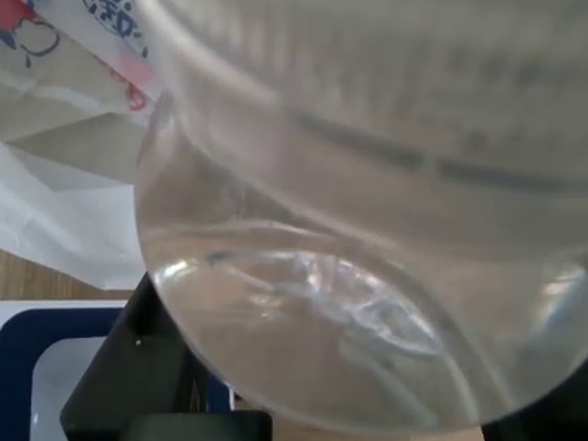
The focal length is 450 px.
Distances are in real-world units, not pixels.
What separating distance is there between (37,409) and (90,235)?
7.3 cm

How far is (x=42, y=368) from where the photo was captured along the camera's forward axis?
16.5 cm

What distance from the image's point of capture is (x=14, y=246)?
18.2 centimetres

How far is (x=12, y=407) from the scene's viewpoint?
0.155m

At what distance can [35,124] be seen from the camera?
0.249 metres

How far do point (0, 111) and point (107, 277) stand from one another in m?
0.117

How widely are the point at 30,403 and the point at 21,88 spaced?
17.8 centimetres

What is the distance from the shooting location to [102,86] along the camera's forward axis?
0.287m

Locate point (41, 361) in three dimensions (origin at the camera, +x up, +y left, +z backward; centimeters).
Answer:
(-5.4, 9.6, -16.5)

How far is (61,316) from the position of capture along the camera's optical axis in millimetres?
175

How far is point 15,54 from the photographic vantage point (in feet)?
0.823

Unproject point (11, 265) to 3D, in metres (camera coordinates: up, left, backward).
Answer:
(-0.022, 0.139, -0.214)

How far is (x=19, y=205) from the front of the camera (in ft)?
0.571

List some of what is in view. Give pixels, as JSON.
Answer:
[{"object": "bottle", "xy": [398, 211]}]

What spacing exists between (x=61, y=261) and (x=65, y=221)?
0.018m
